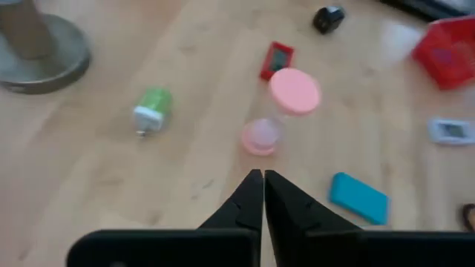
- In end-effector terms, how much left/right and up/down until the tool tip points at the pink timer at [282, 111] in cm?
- Slide 2.4 centimeters to the right and 0.8 centimeters up.
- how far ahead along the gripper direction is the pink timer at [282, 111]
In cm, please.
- Still 9.1 centimeters.
